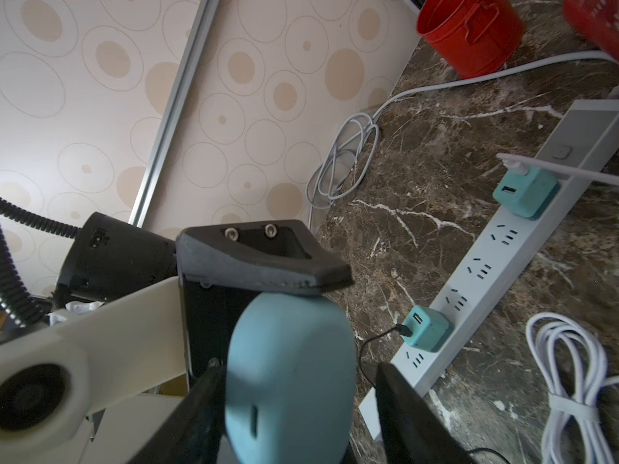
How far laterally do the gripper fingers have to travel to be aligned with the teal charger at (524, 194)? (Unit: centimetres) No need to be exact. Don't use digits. Twenty centimetres to the right
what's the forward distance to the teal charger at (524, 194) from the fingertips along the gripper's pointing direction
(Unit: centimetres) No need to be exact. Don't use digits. Seventeen centimetres
